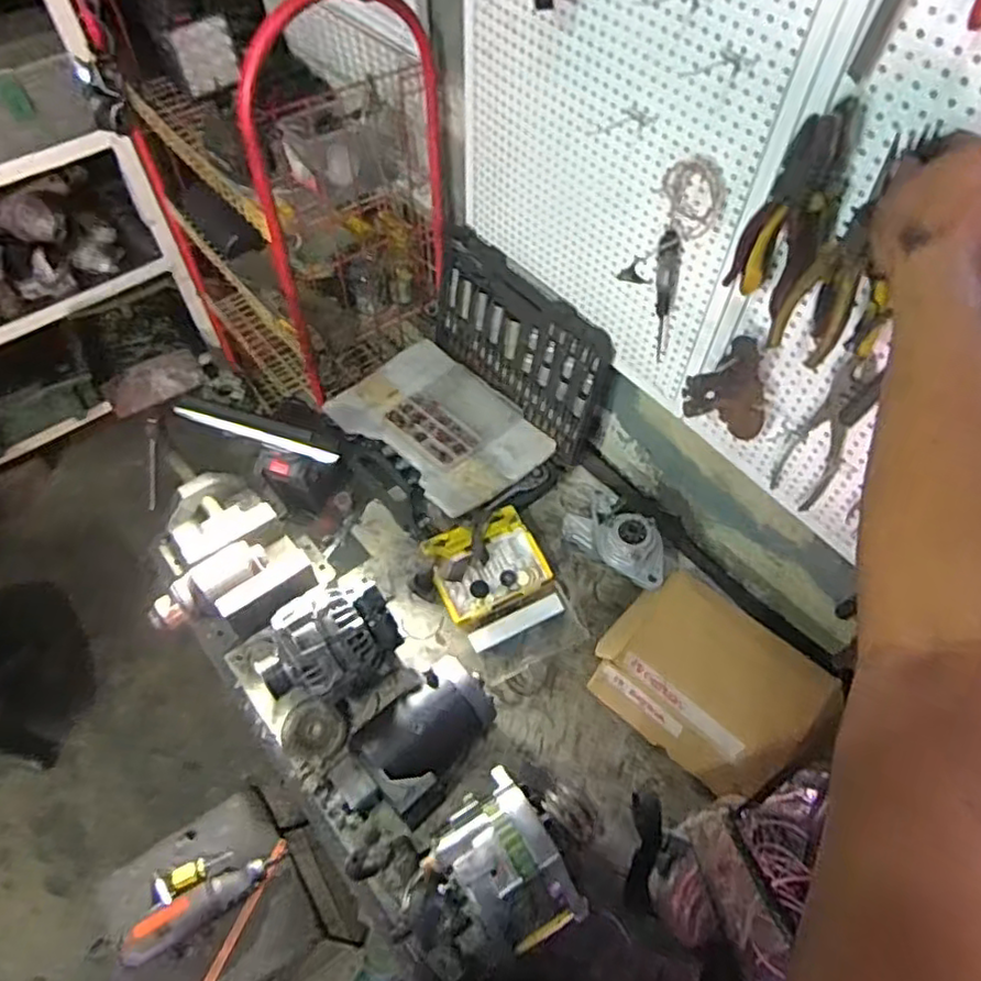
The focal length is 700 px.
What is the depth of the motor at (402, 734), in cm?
96.7
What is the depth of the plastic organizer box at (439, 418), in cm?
128.8
